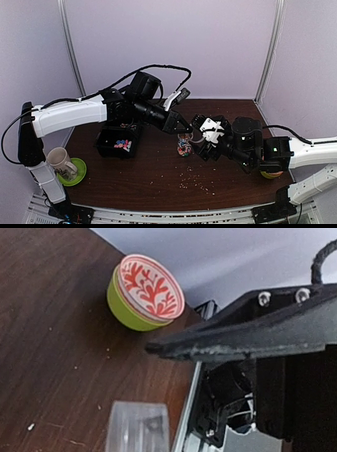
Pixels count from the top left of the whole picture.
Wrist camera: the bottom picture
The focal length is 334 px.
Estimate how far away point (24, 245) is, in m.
0.45
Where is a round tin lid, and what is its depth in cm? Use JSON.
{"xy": [150, 286], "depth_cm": 51.3}
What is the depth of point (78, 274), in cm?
48.7
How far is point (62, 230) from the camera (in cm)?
51.1
